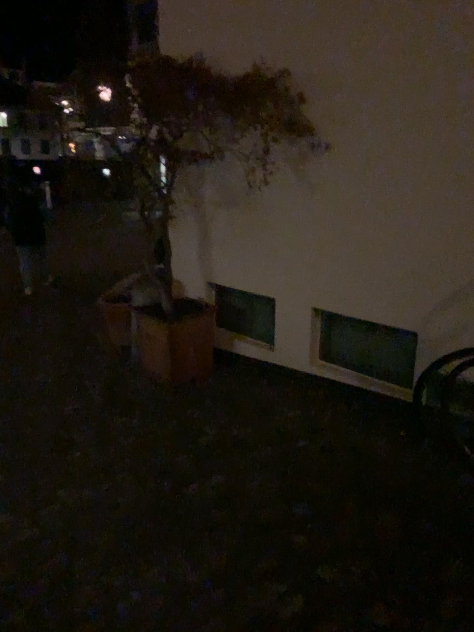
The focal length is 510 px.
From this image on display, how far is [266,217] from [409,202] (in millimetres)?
1123

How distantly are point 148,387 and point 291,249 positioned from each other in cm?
154

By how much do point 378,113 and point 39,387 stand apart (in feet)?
10.5

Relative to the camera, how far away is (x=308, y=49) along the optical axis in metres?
3.17

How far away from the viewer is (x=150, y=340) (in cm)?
395

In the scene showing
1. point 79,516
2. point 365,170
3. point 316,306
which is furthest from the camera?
point 316,306

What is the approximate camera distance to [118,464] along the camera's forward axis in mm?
2838

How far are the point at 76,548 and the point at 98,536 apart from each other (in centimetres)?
11

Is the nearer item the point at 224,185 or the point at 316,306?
the point at 316,306

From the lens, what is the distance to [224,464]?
9.21 ft

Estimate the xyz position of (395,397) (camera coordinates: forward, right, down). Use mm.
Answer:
(3350, 1035, 575)

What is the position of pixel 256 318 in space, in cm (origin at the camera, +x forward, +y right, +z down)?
(405, 16, 7)

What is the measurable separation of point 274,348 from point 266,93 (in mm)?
1814

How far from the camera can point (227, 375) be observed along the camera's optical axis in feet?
13.5

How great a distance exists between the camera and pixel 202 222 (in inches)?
167

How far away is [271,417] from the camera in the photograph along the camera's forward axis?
11.0 feet

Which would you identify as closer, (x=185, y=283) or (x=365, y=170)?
(x=365, y=170)

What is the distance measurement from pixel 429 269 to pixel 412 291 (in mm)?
173

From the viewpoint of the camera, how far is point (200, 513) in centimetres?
235

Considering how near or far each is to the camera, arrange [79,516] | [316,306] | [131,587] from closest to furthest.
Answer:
[131,587]
[79,516]
[316,306]

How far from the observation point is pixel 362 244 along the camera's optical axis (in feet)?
10.5

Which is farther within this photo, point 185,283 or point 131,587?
point 185,283

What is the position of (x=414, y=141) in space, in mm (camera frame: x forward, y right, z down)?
(2812, 976, -919)
